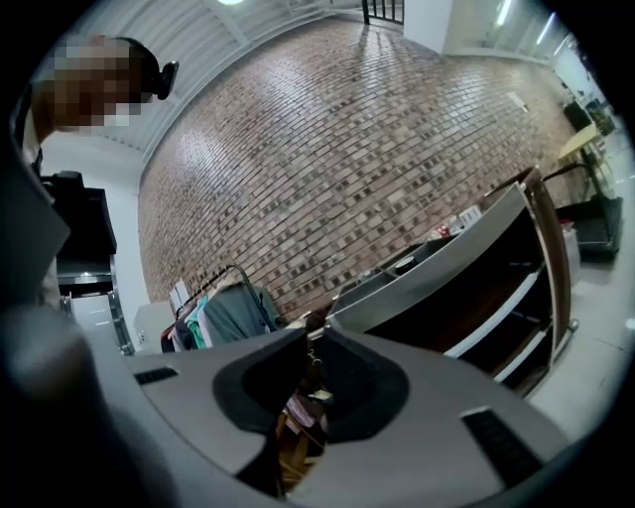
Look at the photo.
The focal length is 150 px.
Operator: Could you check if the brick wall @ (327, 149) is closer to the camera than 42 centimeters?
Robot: No.
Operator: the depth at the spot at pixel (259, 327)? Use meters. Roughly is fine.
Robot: Approx. 0.74 meters.
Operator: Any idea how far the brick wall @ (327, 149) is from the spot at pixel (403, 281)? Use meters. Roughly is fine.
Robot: Approx. 0.96 meters.
